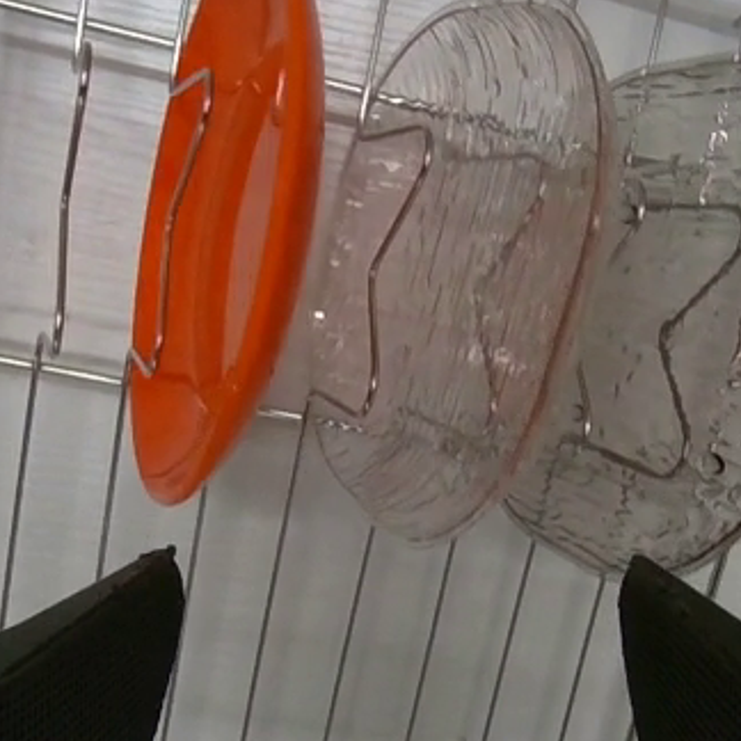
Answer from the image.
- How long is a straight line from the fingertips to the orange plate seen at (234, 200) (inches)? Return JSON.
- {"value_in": 4.0}
